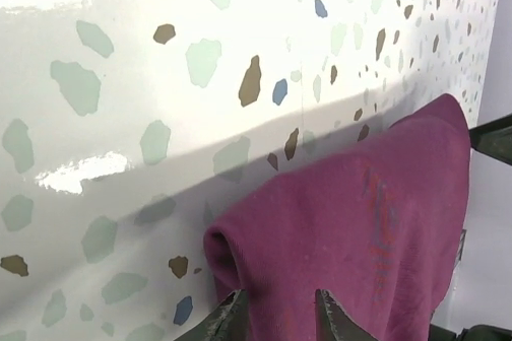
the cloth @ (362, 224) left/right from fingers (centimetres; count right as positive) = +4.0
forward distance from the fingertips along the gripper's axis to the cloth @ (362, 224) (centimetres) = 6.3
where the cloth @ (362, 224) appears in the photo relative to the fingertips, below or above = above
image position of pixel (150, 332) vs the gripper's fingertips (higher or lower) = lower
